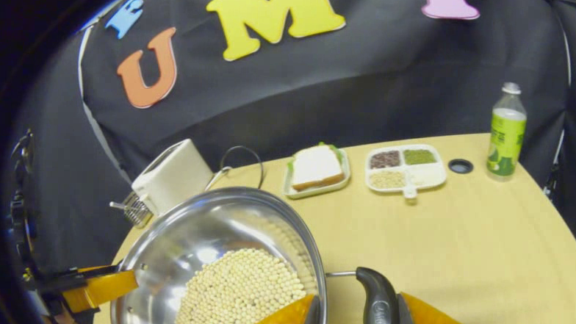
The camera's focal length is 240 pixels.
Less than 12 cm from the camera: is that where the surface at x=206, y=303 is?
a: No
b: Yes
a
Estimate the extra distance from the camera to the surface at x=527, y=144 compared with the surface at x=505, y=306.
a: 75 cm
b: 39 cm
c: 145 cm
b
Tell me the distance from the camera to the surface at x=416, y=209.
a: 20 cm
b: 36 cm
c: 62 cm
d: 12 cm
b
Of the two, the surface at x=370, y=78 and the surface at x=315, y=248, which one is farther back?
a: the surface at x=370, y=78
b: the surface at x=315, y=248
a
